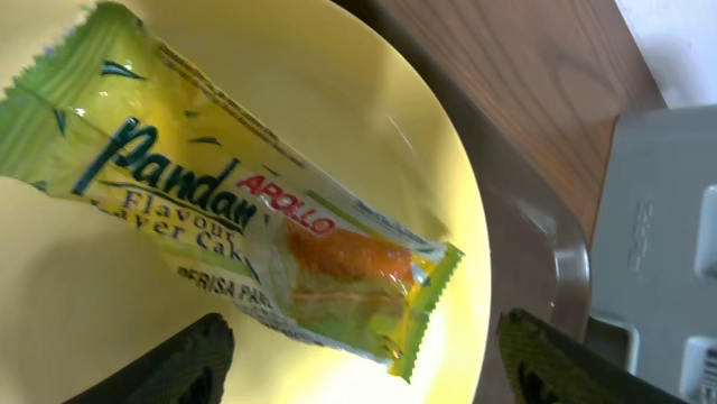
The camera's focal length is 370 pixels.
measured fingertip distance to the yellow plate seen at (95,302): 0.07 metres
